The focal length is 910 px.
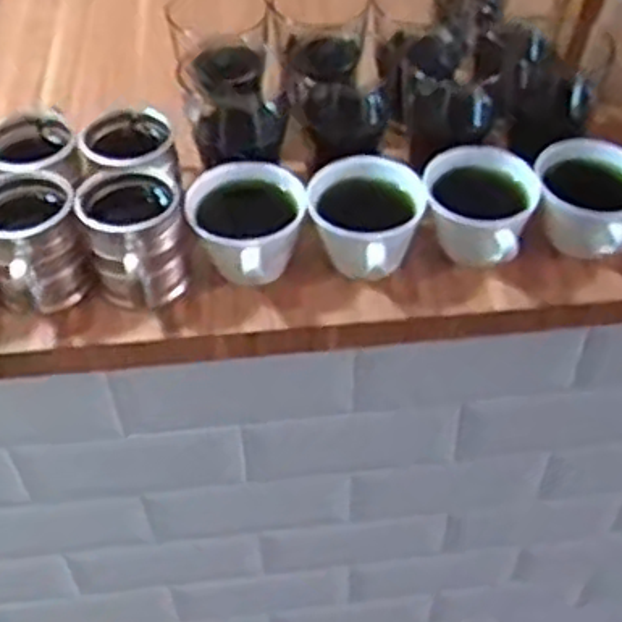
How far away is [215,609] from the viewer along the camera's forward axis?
1.088 meters

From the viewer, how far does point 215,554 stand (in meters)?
0.988

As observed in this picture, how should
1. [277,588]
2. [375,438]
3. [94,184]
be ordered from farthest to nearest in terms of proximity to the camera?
[277,588], [375,438], [94,184]

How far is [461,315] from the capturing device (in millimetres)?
713

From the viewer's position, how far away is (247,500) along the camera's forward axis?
910 millimetres

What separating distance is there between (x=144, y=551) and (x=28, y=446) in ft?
0.719

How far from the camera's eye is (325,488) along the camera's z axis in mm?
915

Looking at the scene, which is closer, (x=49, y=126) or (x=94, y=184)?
(x=94, y=184)

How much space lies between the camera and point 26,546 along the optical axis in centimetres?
93.6

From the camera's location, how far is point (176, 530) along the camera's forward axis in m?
0.931

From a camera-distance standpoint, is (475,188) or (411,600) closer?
(475,188)

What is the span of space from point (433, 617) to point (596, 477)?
0.365 metres

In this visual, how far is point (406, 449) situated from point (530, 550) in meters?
0.273

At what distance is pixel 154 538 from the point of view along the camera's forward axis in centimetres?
93.6

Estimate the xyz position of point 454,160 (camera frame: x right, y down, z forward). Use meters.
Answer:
(0.118, -0.123, 0.732)

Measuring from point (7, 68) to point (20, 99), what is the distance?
0.178ft

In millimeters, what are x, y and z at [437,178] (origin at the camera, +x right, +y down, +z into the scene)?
(105, -110, 745)

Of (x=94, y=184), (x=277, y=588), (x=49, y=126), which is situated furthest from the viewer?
(x=277, y=588)

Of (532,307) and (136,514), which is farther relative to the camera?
(136,514)

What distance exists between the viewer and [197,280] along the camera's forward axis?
2.439ft

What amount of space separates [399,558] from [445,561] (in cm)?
5.9

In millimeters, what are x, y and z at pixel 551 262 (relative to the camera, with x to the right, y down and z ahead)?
(202, -41, 749)

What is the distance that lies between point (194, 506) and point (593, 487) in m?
0.429
